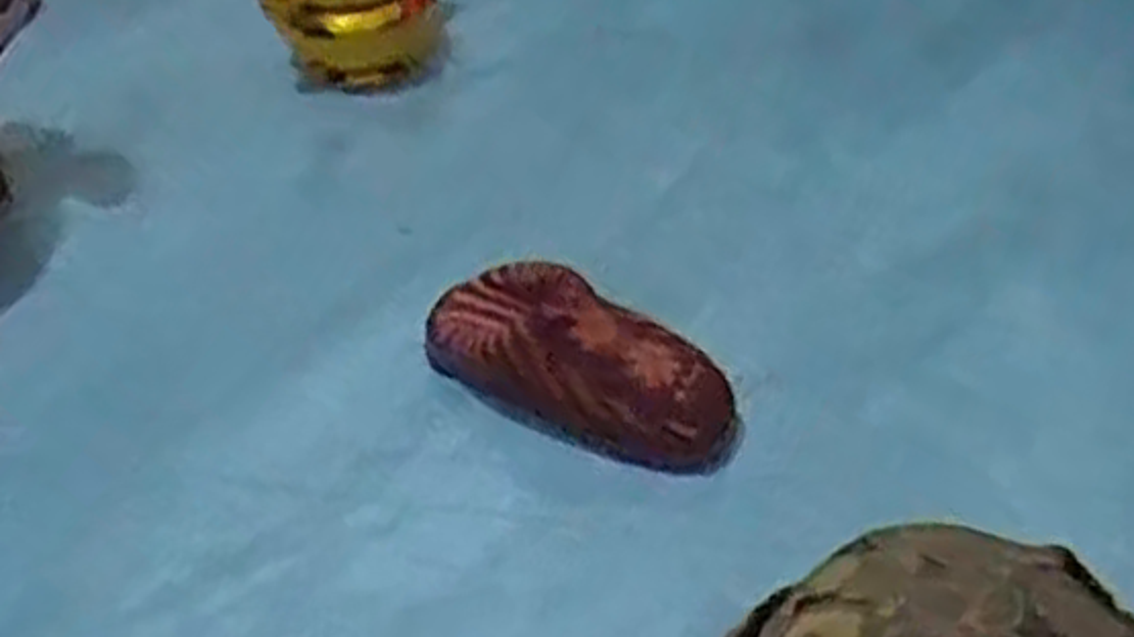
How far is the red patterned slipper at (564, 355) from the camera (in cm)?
100.8
